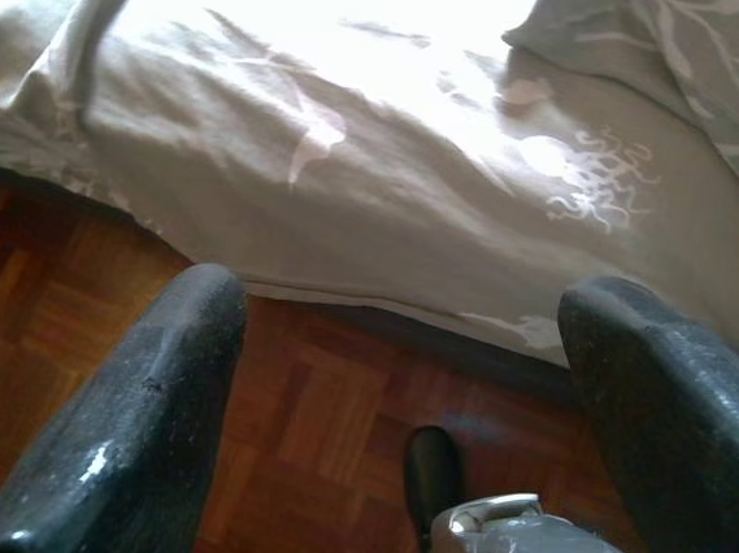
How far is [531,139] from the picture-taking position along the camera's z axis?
0.887ft

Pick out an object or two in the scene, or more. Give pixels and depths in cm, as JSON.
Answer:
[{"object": "parquet floor", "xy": [77, 296], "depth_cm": 74.0}]

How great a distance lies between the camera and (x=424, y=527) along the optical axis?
0.61m

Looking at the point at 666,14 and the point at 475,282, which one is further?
the point at 475,282

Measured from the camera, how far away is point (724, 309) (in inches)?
10.41

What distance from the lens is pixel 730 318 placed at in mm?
266

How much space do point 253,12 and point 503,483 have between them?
60.1 centimetres

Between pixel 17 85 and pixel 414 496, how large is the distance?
22.49 inches

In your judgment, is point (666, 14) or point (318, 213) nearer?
point (666, 14)

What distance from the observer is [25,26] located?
307 mm

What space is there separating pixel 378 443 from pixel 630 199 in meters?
0.50

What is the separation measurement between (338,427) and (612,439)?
628mm

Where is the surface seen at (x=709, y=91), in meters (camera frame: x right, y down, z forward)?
(0.159, -0.086, 0.238)

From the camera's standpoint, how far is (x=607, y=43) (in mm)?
261

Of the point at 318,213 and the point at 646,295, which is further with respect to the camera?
the point at 318,213

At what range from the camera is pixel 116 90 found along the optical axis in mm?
308

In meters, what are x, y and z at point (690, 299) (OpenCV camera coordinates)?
(0.166, 0.012, 0.267)

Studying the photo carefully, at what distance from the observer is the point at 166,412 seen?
0.06 m
